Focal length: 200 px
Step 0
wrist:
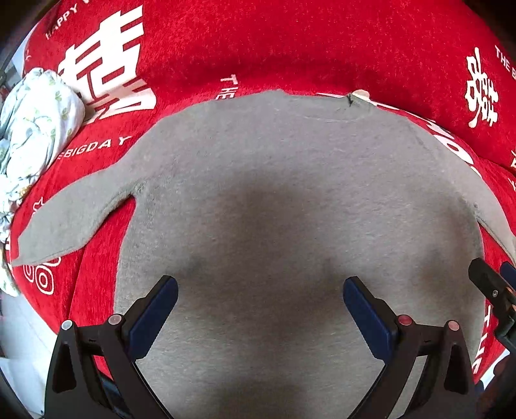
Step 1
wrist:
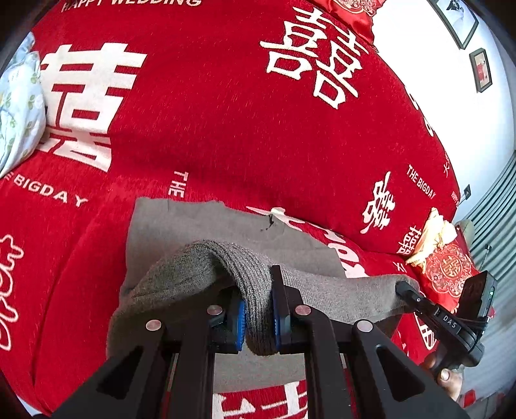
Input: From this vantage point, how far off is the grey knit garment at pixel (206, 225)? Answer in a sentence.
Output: The grey knit garment at pixel (206, 225) is at a depth of 33.9cm.
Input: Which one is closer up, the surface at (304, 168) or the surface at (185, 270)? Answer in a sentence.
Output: Between the surface at (304, 168) and the surface at (185, 270), the one that comes first in depth is the surface at (185, 270).
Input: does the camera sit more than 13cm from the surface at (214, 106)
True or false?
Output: true
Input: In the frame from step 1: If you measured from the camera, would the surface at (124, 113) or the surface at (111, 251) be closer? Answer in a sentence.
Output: Comparing how far the surface at (124, 113) and the surface at (111, 251) are from the camera, the nearer is the surface at (111, 251).
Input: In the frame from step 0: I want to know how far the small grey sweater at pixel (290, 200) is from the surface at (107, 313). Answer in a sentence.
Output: Measured in 3D, the distance from the small grey sweater at pixel (290, 200) to the surface at (107, 313) is 21.4cm.
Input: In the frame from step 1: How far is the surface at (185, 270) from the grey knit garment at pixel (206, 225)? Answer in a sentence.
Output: Measured point to point, the surface at (185, 270) and the grey knit garment at pixel (206, 225) are 22.7cm apart.
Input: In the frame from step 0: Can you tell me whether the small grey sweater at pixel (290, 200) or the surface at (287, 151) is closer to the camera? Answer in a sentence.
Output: Comparing the small grey sweater at pixel (290, 200) and the surface at (287, 151), the smaller distance from the camera belongs to the small grey sweater at pixel (290, 200).
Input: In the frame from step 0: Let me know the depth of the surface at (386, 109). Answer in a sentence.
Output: The distance from the camera to the surface at (386, 109) is 27.5cm.
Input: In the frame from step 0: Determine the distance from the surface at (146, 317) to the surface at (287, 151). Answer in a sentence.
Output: Measured point to point, the surface at (146, 317) and the surface at (287, 151) are 19.1cm apart.
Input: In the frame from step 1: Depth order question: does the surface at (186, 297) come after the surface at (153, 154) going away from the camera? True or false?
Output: false
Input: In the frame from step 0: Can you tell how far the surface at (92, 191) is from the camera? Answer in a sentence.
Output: The picture puts the surface at (92, 191) at a depth of 20.8cm.
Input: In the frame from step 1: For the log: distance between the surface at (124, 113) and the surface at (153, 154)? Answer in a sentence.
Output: The vector from the surface at (124, 113) to the surface at (153, 154) has a length of 11.4cm.
